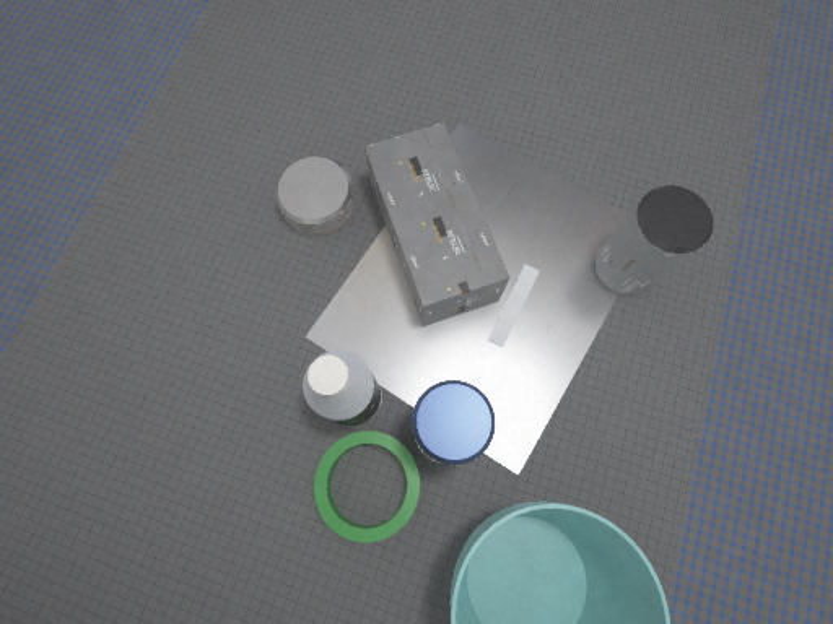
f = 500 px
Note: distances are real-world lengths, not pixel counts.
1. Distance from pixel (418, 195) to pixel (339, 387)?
22 cm.
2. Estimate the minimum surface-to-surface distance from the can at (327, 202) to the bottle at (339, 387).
16 cm.
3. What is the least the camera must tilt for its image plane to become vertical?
74°.
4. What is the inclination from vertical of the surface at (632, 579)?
5°.
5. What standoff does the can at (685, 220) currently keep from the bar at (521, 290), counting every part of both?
6 cm.
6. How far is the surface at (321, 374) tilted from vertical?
90°.
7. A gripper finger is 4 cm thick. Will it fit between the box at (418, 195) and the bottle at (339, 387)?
Yep.
